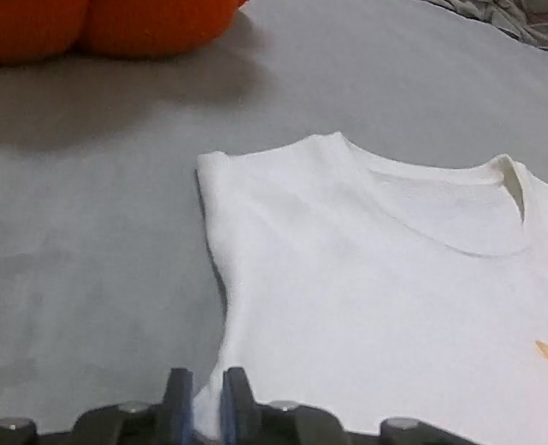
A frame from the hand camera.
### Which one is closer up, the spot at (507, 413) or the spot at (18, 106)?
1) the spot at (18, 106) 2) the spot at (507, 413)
2

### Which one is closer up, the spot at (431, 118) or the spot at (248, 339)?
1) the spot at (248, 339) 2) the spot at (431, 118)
1

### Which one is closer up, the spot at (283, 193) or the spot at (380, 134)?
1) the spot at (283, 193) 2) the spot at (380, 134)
1

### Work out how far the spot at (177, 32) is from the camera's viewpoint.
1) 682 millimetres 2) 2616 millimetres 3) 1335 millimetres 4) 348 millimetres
4

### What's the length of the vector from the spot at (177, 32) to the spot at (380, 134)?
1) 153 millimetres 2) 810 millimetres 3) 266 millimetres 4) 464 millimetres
1

